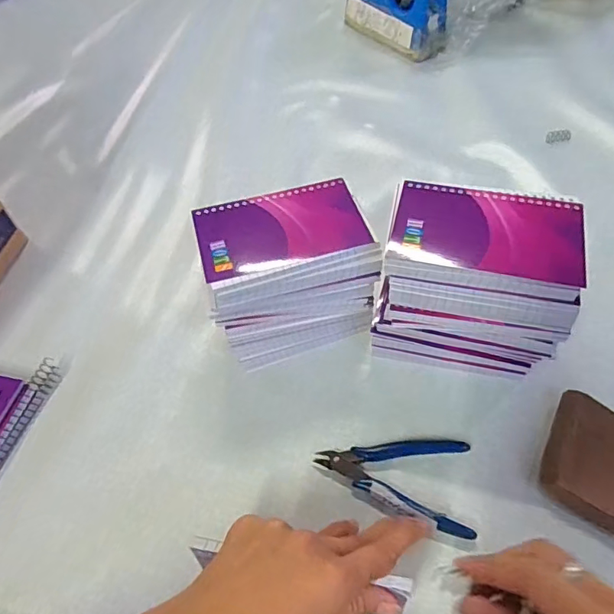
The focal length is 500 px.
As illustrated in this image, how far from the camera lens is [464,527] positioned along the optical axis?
0.36m

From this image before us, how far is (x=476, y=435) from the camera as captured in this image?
0.41 meters

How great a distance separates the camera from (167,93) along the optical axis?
2.309ft

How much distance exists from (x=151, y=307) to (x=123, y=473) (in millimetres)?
161

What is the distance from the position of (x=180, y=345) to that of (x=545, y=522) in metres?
0.33

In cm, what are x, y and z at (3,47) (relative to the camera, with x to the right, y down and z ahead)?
(-50.5, -43.1, 83.0)

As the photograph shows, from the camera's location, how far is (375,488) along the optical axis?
1.248ft

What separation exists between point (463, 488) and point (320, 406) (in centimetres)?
13.0

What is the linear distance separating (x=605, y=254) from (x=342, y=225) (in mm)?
314

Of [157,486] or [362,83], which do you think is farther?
[362,83]

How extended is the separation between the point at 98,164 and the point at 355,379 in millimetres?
428

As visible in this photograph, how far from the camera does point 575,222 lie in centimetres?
35.6

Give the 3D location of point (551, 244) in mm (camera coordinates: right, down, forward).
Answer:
(166, -43, 343)

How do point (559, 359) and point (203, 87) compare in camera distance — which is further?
point (203, 87)

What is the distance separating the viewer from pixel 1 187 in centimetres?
60.5

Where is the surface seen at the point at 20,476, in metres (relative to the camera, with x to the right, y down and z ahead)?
(-0.231, 0.137, 0.405)

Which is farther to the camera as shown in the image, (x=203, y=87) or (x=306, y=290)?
(x=203, y=87)

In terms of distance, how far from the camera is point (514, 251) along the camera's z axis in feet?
1.13

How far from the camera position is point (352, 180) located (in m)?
0.58

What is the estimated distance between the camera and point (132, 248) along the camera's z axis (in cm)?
54.0

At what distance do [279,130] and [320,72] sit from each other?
152 millimetres

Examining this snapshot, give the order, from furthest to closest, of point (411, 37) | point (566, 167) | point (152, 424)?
1. point (411, 37)
2. point (566, 167)
3. point (152, 424)

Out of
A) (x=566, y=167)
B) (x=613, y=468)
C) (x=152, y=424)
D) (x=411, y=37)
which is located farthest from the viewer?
(x=411, y=37)
